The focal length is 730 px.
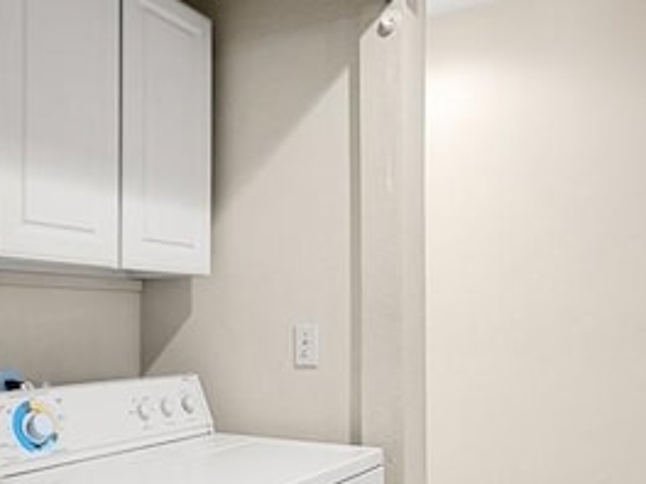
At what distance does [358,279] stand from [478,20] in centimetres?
157

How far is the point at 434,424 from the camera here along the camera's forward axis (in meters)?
2.91

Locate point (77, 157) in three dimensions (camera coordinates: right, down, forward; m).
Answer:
(-0.56, -0.18, 1.63)

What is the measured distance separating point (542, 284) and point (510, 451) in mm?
641

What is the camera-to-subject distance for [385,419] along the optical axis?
1.82 metres

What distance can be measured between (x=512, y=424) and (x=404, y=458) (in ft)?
3.68

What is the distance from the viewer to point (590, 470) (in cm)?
265

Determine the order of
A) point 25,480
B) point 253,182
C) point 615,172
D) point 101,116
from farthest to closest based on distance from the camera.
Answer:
point 615,172 > point 253,182 > point 101,116 > point 25,480

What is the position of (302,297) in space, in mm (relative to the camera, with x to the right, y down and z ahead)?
(-62, 156, 1979)

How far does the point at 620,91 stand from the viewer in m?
2.77

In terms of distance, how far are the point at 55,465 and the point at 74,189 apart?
61 cm

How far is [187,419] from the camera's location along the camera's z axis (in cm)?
190

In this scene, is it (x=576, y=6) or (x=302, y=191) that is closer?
(x=302, y=191)

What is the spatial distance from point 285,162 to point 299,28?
1.18 feet

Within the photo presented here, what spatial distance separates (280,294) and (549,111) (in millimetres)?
1418

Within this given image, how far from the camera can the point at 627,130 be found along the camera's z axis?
274 centimetres

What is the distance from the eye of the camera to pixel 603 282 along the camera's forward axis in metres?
2.71

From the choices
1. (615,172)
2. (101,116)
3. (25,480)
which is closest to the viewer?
(25,480)

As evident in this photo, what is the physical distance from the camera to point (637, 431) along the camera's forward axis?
2.61 meters

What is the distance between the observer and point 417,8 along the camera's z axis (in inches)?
80.3

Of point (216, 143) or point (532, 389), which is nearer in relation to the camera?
point (216, 143)

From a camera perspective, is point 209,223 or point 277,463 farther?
point 209,223

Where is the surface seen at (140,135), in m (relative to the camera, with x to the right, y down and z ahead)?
(-0.46, -0.26, 1.83)
